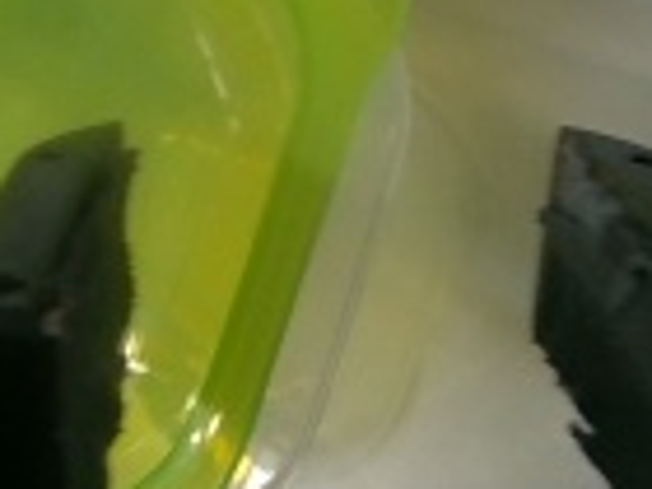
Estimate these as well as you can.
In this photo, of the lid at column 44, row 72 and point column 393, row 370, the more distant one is point column 393, row 370.
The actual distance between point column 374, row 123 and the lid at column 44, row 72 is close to 60 millimetres.
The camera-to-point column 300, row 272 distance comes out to 84 millimetres.
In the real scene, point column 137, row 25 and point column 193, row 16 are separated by 12 millimetres, point to point.
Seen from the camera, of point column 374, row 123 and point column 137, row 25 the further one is point column 137, row 25.
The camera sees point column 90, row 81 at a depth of 121 millimetres.
